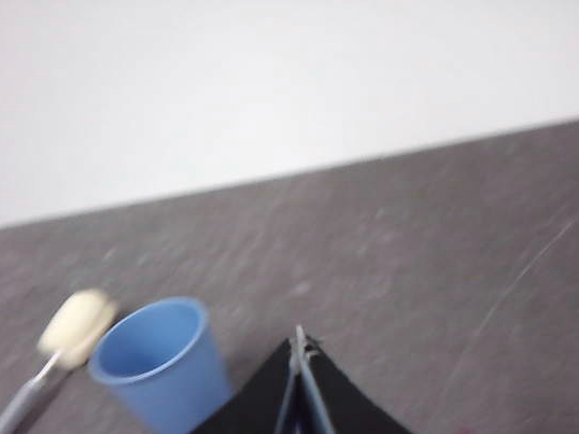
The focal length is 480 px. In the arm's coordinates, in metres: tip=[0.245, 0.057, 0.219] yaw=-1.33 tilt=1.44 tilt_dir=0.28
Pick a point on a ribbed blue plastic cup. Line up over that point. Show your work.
Ribbed blue plastic cup: at (155, 387)
Spot straight below the gripper: below the picture
Error right in the picture: about -0.122 m
Error up in the picture: about 0.127 m
Picture right, in the arm's axes = (cos(yaw), sin(yaw)) = (cos(-1.33), sin(-1.33)) = (0.238, -0.971)
Picture up, in the arm's axes = (-sin(yaw), cos(yaw)) = (0.971, 0.238)
Move = error right * picture right + error up * picture up = -0.122 * (0.238, -0.971) + 0.127 * (0.971, 0.238) = (0.094, 0.149) m
New position = tip + move = (0.245, 0.057) + (0.094, 0.149) = (0.339, 0.206) m
Length of the move = sqrt(0.094^2 + 0.149^2) = 0.176 m
Lined up already (within 0.02 m)? 0.176 >= 0.02, so no
